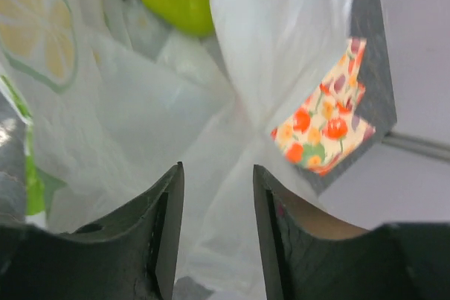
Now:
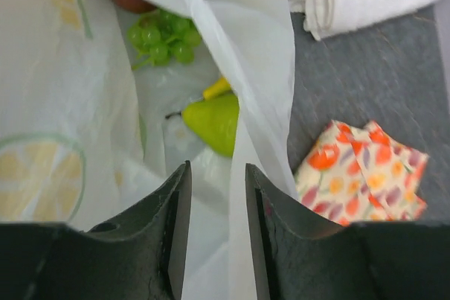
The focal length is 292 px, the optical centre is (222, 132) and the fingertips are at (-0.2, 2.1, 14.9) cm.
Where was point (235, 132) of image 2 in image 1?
[204, 4]
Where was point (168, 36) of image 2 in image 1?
out of view
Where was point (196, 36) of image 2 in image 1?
out of view
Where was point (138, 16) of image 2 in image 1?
out of view
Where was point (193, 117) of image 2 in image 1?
out of view
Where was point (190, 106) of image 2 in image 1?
out of view
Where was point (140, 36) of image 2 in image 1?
out of view
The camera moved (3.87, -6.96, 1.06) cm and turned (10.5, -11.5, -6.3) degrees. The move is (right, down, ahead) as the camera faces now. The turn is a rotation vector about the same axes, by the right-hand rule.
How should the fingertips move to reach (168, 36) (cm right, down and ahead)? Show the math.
Match in image 1: out of view, so can't triangulate
Estimated depth ≈ 30.7 cm
Right of the camera = (x − centre x) × depth ÷ focal length = (168 − 222) × 30.7 ÷ 292 = -5.7 cm
Down from the camera = (y − centre y) × depth ÷ focal length = (36 − 132) × 30.7 ÷ 292 = -10.1 cm
Offset = (right, down, depth) − fingertips = (-5.7, -10.1, 30.7) − (-0.2, 2.1, 14.9) = (-5.5, -12.2, 15.8) cm
Would the fingertips close on that exact spot? no
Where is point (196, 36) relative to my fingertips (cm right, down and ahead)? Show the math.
Match in image 1: out of view, so can't triangulate
Estimated depth ≈ 31.9 cm
Right of the camera = (x − centre x) × depth ÷ focal length = (196 − 222) × 31.9 ÷ 292 = -2.8 cm
Down from the camera = (y − centre y) × depth ÷ focal length = (36 − 132) × 31.9 ÷ 292 = -10.5 cm
Offset = (right, down, depth) − fingertips = (-2.8, -10.5, 31.9) − (-0.2, 2.1, 14.9) = (-2.6, -12.6, 17.0) cm
Would the fingertips close on that exact spot? no
